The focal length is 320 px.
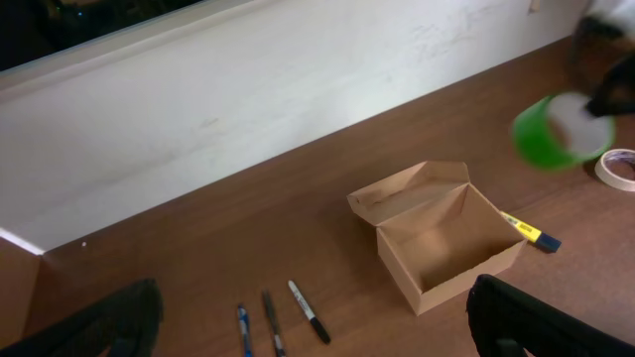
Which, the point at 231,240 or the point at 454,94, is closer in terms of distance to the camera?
the point at 231,240

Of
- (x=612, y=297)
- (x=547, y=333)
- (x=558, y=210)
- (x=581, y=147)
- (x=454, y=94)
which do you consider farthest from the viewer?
(x=454, y=94)

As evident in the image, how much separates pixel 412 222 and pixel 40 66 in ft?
2.292

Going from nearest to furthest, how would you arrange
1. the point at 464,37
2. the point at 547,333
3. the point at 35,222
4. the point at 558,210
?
the point at 547,333 → the point at 558,210 → the point at 35,222 → the point at 464,37

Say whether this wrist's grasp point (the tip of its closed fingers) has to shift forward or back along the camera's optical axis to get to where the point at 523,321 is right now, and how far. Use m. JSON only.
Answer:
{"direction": "back", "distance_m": 0.025}

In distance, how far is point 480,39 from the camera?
2.777 ft

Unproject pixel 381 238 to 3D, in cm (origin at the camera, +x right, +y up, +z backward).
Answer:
(10.7, -10.1, -54.7)

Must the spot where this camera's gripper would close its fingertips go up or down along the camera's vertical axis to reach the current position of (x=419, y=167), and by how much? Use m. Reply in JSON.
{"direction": "up", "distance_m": 0.059}

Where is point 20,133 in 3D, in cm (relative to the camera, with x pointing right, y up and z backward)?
(-54.7, 8.4, -58.5)

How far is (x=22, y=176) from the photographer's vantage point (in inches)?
25.13

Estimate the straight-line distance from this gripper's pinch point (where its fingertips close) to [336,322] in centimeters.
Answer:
51.6

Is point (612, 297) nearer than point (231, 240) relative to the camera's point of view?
Yes

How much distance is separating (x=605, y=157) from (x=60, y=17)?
3.487 feet

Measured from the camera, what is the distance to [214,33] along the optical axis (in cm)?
59.4

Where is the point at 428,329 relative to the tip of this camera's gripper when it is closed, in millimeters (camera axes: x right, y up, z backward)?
(183, -215, -434)

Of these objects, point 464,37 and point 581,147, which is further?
point 464,37

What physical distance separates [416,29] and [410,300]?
600 millimetres

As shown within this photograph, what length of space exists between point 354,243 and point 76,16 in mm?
649

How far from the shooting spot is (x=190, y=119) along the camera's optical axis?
0.694 meters

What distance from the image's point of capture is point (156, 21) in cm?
56.5

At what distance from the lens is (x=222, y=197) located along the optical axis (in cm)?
79.3

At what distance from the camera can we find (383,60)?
0.776 meters

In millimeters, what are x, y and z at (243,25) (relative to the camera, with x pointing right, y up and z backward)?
(-140, 290, -603)

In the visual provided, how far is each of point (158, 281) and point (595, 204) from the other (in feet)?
2.921

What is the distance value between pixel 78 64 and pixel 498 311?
689 mm

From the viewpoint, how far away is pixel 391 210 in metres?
0.593

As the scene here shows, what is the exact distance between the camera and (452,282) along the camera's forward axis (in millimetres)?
484
